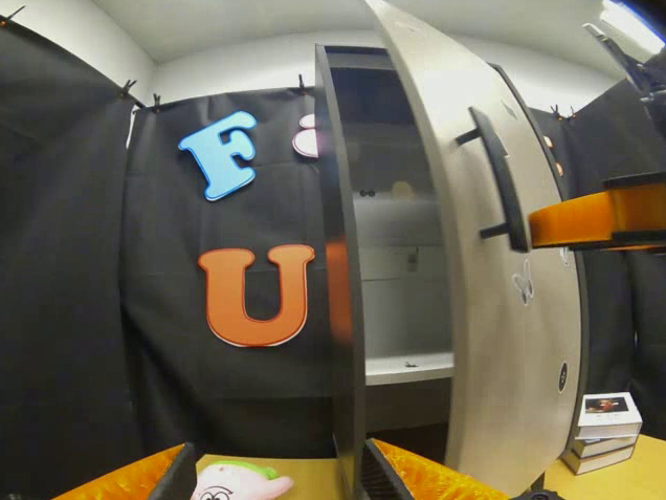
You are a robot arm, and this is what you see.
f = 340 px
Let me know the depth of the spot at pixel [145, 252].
That's 83 cm.

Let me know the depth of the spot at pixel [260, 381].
That's 75 cm.

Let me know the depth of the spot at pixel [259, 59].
That's 153 cm.

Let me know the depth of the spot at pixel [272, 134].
That's 102 cm.

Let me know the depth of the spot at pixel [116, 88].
That's 81 cm.

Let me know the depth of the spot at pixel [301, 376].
That's 75 cm.

